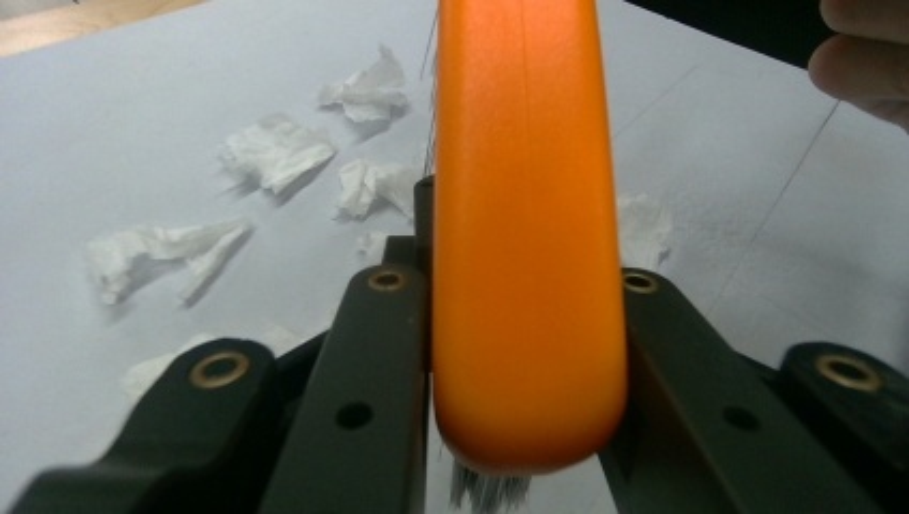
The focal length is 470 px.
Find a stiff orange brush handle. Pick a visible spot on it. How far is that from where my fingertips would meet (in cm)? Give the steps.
Where the fingertips would meet: at (475, 237), depth ≈ 10.8 cm
Stiff orange brush handle: at (528, 318), depth ≈ 6.7 cm
Forward = object depth - fingertip depth = 6.7 - 10.8 = -4.1 cm
Right of the fingertips ≈ 0.6 cm
Down from the fingertips ≈ 1.3 cm
Straight-line distance = √(forward² + right² + down²) = √((-4.1)² + 0.6² + 1.3²) = 4.3 cm
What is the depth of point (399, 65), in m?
0.308
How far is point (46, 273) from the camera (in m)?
0.186
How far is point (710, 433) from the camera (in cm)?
5.2
